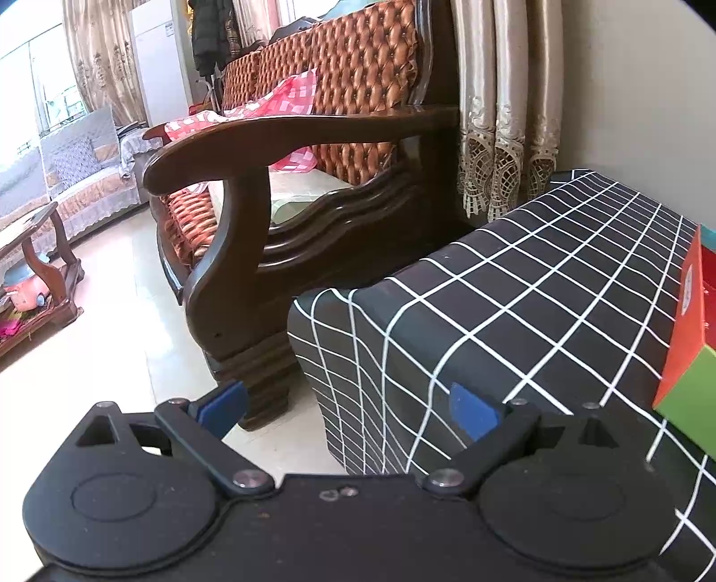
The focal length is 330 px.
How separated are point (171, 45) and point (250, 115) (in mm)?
1861

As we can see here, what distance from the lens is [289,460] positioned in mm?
591

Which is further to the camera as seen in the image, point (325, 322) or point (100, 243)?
point (100, 243)

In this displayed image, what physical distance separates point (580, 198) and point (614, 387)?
0.311m

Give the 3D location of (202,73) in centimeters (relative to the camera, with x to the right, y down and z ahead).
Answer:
(-86.2, -132.7, 143.8)

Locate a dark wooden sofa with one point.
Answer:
(287, 188)

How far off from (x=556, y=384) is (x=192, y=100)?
2689 mm

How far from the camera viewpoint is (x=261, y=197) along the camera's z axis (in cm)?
45.7

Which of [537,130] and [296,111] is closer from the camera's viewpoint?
[537,130]

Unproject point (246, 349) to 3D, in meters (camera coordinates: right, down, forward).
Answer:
(-0.188, 0.080, 0.571)

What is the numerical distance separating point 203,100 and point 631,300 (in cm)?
232.4

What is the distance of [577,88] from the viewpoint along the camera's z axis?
1.339 ft

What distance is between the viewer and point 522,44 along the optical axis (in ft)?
1.161

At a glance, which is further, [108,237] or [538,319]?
[108,237]

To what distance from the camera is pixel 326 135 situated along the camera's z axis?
444mm

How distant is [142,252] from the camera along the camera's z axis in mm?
1418

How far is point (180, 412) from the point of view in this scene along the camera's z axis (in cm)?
8.2

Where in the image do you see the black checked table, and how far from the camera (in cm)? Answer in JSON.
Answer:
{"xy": [537, 287], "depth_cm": 22.3}

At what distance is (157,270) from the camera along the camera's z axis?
1.257 metres
